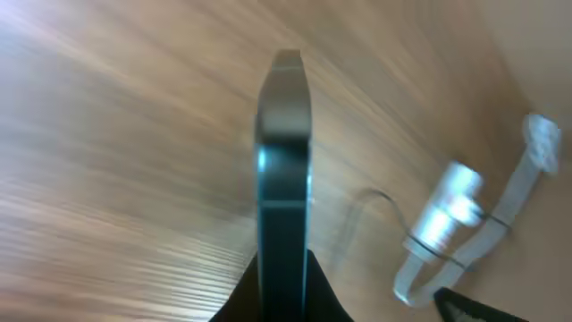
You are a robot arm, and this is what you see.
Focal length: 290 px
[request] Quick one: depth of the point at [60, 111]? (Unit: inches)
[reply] roughly 10 inches
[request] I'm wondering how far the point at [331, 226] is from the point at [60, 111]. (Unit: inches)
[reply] roughly 15 inches
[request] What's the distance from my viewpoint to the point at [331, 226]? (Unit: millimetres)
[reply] roughly 463 millimetres
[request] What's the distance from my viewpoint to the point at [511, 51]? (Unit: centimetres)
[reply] roughly 54 centimetres
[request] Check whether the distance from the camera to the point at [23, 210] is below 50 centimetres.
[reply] yes
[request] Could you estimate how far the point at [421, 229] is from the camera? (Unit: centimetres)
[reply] roughly 59 centimetres
